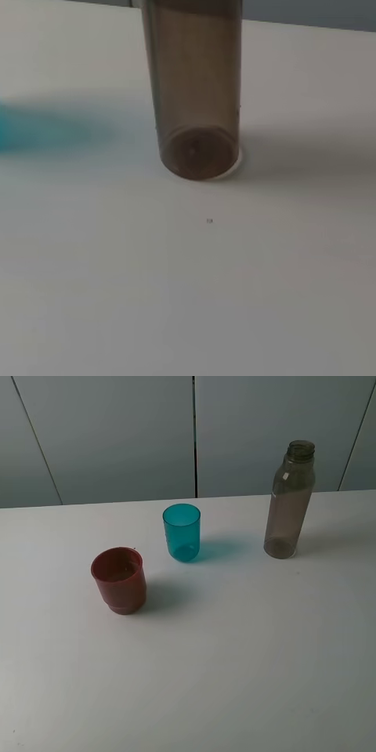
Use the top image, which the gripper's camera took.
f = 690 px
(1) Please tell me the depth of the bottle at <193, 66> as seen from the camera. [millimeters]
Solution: 440 mm
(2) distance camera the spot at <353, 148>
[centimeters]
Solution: 52.8 cm
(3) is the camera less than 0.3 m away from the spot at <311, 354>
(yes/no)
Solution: no
